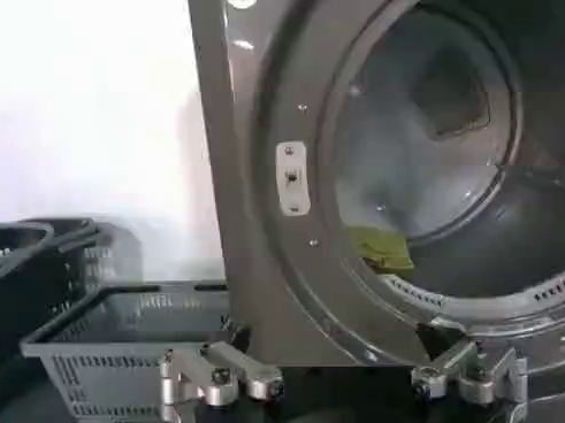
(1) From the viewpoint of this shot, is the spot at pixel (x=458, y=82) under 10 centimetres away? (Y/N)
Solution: Y
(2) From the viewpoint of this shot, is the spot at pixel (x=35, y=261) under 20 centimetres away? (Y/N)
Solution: Y
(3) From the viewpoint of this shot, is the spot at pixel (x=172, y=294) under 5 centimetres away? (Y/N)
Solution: N
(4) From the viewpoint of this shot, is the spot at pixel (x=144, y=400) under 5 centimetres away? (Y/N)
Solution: N
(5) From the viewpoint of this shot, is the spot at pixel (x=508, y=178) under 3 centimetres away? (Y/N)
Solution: N
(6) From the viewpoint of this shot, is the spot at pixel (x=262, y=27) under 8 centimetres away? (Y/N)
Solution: Y
